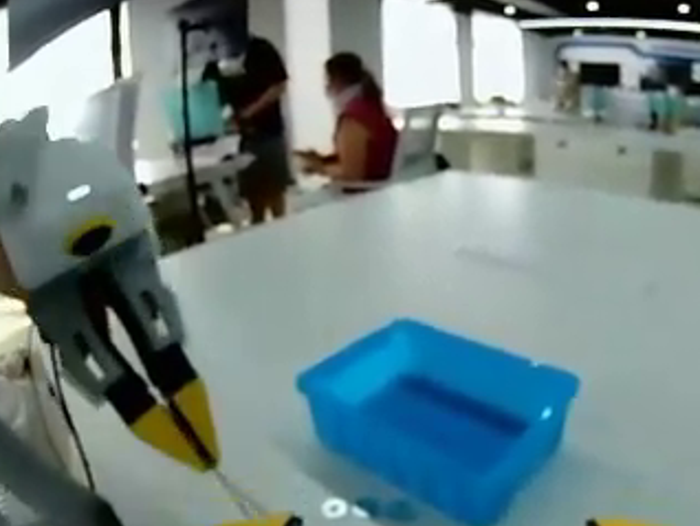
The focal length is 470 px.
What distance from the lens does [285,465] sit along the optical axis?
0.317m

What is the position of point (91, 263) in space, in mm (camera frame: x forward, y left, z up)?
(221, 138, 2)

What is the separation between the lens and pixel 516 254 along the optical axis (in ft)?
2.209

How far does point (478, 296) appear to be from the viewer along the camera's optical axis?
0.546 m

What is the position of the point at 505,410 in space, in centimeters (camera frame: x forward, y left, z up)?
(33.3, -11.7, -11.4)

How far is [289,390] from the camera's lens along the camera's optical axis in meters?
0.407

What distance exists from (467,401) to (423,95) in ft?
16.588

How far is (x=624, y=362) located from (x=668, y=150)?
256.2 centimetres

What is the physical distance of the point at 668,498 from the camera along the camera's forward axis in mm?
223

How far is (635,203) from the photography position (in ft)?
2.997

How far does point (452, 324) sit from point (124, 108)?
2.504ft

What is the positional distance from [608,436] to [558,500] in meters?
0.079

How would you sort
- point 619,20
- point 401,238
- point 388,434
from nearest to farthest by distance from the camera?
1. point 388,434
2. point 401,238
3. point 619,20

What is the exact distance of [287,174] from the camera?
8.692 ft

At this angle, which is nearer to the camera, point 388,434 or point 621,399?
point 388,434

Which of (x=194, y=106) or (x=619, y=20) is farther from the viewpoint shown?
(x=619, y=20)

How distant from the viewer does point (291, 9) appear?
12.392ft

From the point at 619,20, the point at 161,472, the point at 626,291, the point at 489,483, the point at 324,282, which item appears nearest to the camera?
the point at 489,483

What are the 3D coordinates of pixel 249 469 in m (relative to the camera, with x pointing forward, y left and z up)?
(0.315, 0.078, -0.148)

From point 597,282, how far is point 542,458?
347 millimetres

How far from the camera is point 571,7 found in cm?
454.9

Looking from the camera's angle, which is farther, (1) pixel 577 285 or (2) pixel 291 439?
(1) pixel 577 285

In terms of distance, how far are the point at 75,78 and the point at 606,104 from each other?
16.950ft
